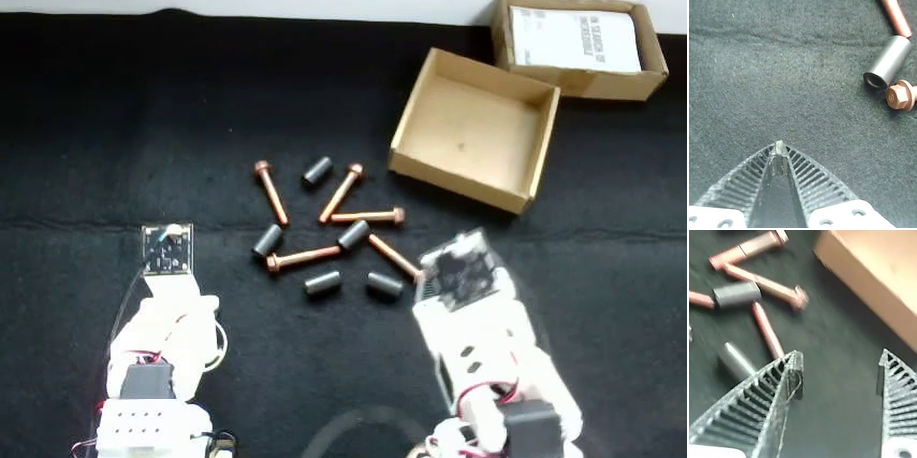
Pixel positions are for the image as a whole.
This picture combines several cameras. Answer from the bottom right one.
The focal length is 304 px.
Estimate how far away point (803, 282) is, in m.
0.290
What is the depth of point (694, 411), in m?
0.207
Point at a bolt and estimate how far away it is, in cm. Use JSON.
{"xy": [767, 330], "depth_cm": 24.4}
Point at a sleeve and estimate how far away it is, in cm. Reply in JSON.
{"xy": [735, 359], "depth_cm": 22.1}
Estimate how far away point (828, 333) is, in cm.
27.1
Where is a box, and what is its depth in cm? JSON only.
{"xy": [916, 267], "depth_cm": 34.3}
